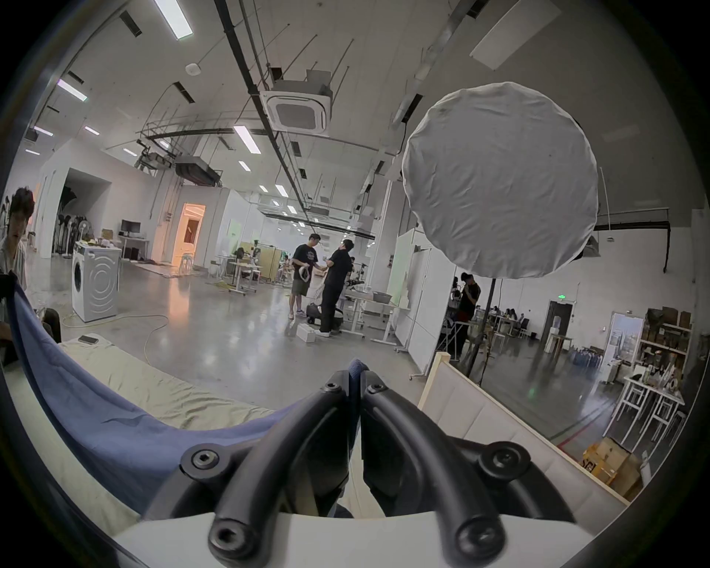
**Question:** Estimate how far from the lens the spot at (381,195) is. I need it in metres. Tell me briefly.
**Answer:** Estimated at 6.93 m.

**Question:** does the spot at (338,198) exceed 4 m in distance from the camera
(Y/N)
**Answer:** Y

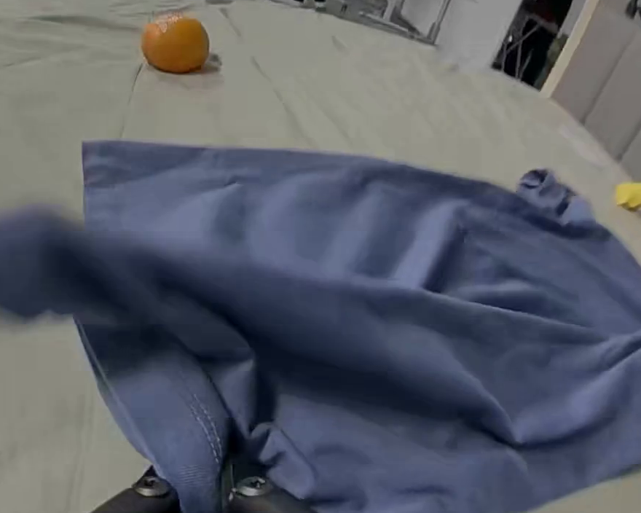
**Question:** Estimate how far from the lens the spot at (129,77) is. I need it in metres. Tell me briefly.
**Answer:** Estimated at 0.35 m.

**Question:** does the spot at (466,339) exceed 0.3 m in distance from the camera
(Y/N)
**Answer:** N

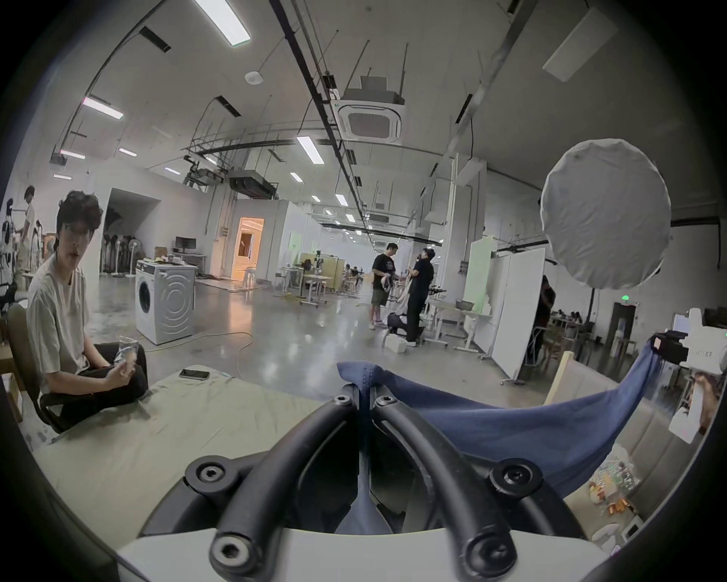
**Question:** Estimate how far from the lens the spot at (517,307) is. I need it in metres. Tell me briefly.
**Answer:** Estimated at 2.58 m.

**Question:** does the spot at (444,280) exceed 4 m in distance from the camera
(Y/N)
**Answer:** Y

